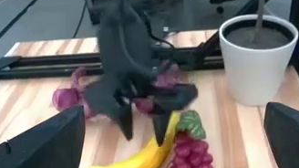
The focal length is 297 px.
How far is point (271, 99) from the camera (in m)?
0.565
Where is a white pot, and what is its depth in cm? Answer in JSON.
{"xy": [259, 58], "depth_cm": 49.0}
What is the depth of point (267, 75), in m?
0.514
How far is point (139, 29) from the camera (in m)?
0.336
